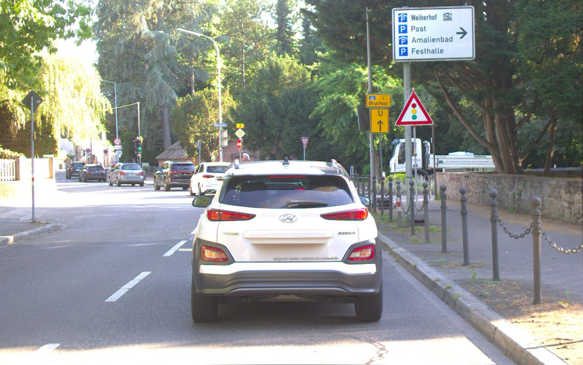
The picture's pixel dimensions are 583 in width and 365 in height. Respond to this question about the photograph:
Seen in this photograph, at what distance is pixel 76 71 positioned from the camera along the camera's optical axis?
41.7m

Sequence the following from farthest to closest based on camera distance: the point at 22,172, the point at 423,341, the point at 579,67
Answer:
the point at 22,172, the point at 579,67, the point at 423,341

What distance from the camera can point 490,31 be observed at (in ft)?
94.1

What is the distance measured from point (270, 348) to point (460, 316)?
273 centimetres

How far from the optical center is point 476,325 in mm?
10052

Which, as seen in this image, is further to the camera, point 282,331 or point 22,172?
point 22,172

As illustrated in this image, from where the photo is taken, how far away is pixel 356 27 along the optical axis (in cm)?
3338

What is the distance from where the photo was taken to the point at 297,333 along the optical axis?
9.47 m

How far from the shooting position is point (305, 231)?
929cm

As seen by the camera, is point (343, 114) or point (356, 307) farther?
point (343, 114)

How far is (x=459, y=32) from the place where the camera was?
23.6 meters

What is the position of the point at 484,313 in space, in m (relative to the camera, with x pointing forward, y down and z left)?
(10.00, 1.28, -1.88)

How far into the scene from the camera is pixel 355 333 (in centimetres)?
947

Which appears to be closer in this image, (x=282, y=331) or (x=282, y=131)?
(x=282, y=331)

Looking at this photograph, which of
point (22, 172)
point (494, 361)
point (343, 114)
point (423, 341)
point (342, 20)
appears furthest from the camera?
point (343, 114)

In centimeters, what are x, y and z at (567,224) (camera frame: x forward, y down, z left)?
(2079, 91, -555)

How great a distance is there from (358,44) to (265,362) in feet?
91.9

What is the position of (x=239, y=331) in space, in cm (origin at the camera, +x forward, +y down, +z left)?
(962, 140, 47)

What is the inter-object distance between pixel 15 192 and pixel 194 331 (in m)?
32.8

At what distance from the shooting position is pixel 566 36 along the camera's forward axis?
861 inches

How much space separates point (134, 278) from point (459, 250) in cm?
550

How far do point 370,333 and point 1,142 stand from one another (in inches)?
1583

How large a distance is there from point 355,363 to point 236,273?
1584mm
